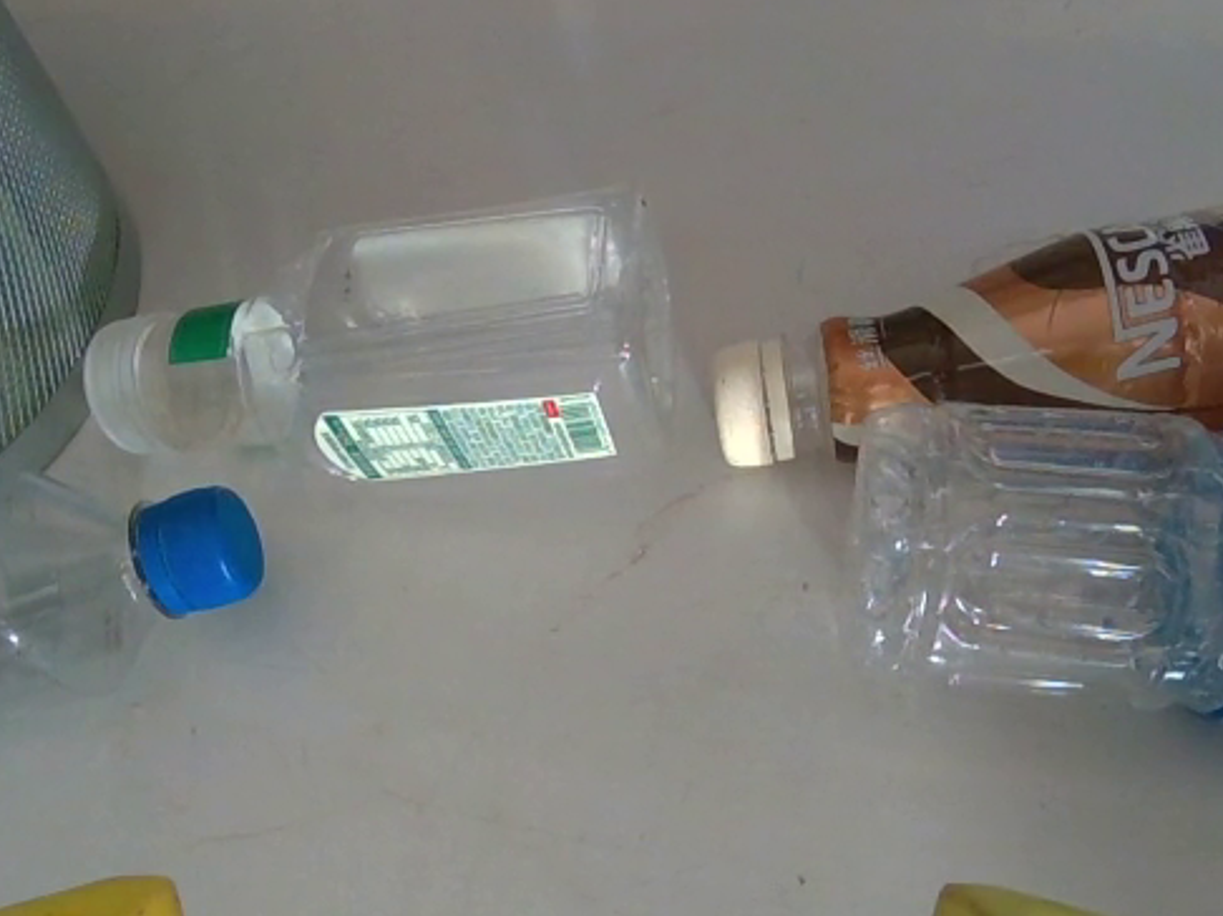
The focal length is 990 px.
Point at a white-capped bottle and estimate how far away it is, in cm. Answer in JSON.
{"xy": [502, 338], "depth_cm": 23.5}
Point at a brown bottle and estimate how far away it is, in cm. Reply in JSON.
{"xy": [1211, 315], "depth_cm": 20.8}
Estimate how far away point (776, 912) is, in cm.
22.1
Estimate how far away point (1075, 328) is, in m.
0.217
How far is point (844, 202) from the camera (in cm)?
31.0
